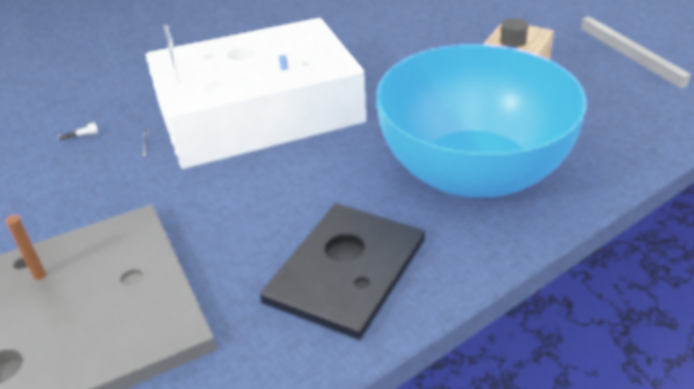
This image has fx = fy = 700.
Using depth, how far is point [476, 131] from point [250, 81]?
~254 millimeters.
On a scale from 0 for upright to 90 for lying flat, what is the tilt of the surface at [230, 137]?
~0°.
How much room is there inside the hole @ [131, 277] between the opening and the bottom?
~5 millimeters.
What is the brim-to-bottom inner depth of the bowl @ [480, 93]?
~84 millimeters.
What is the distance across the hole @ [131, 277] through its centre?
~19 millimeters.
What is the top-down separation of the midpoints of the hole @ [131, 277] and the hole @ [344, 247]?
~183 millimeters.
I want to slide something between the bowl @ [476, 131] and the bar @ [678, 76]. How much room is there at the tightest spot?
~209 millimeters.
